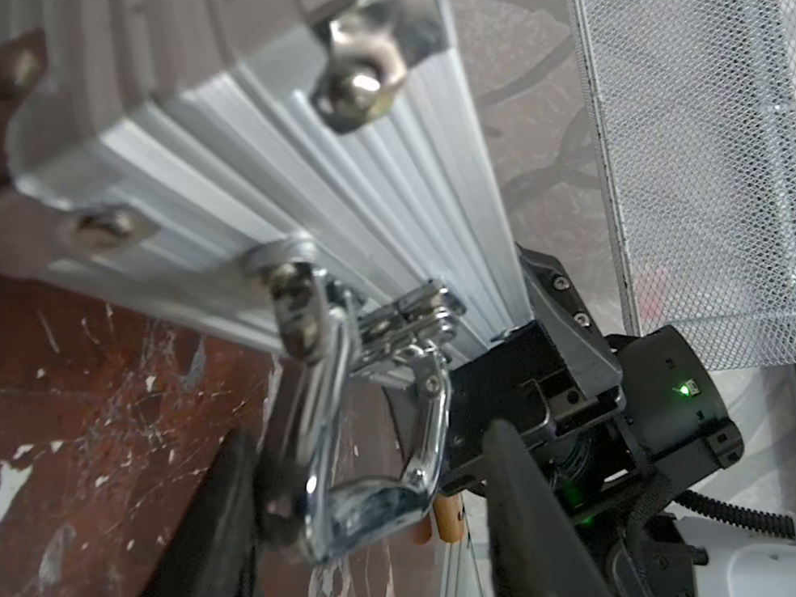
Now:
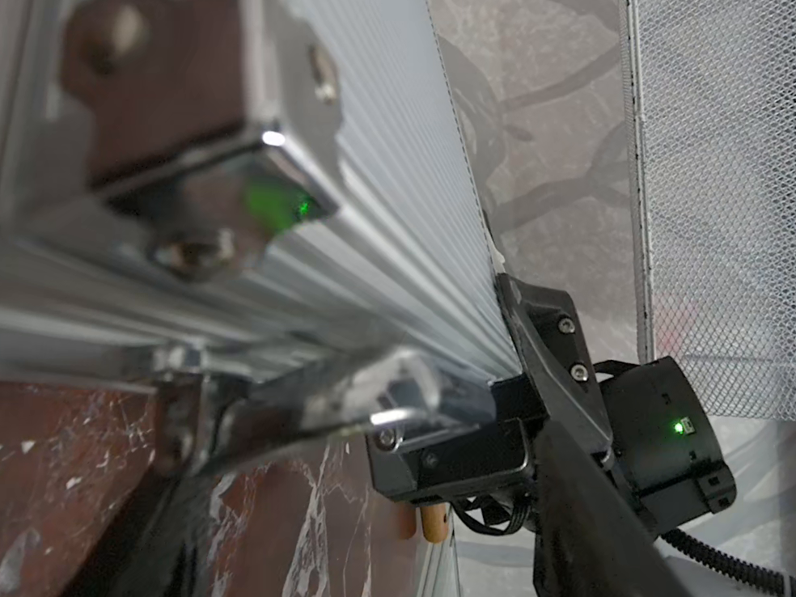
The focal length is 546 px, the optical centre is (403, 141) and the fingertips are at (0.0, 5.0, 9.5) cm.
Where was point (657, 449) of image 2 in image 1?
[665, 413]
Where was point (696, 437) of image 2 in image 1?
[702, 397]
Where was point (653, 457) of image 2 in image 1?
[662, 421]
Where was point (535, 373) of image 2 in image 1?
[545, 320]
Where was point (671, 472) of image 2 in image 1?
[680, 433]
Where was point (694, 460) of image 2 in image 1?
[702, 420]
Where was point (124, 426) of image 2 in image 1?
[142, 427]
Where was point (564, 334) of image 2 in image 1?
[560, 291]
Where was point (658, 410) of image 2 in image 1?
[663, 375]
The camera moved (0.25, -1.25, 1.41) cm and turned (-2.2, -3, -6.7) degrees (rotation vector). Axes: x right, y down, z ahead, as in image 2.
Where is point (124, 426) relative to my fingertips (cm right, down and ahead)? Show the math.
Match in image 1: (142, 427)
Lens distortion: small
Without the rotation = (142, 427) rotated by (2.2, 3, 6.7) degrees = (152, 365)
Disparity in y = 365 - 426 = -61 px
Pixels from centre = 365 - 141 = 224 px
Depth = (focal length * move down - pixels from centre * move ahead) / disparity = (546 * (-1.25) - 224 * 1.41) / (-61) = (-682.5 - 315.84) / (-61) = -998.34 / (-61) = 16.4 cm
Right of the camera ≈ -8.4 cm
Down from the camera ≈ 8.0 cm
From the fingertips = (right, down, depth) - fingertips = (-8.4, 8.0, 16.4) - (0.0, 5.0, 9.5) = (-8.4, 3.0, 6.9) cm
Would the fingertips close on that exact spot? no
